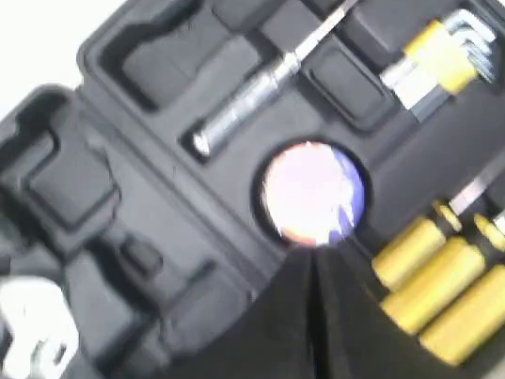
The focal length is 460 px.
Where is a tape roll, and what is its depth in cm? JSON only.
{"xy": [312, 192], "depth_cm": 23.8}
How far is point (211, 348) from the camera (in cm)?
7.0
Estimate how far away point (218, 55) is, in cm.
24.2
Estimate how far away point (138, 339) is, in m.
0.259
